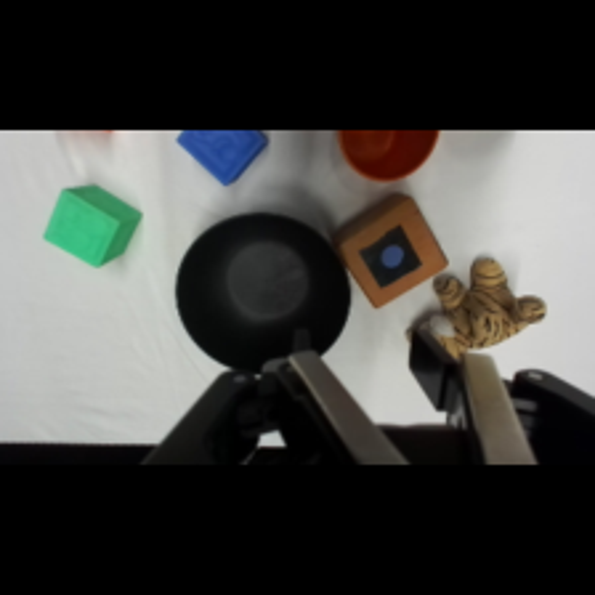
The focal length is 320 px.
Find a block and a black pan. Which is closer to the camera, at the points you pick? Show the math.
Block: at (391, 248), depth: about 32.6 cm
Black pan: at (245, 285), depth: about 37.6 cm
Comparison: 32.6 < 37.6
Closer to the camera: block
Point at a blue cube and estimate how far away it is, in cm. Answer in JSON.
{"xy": [227, 152], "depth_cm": 28.1}
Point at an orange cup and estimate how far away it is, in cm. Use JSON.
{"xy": [378, 155], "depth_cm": 32.2}
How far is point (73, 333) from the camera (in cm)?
40.1
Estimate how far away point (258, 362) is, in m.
0.365
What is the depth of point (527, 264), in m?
0.371
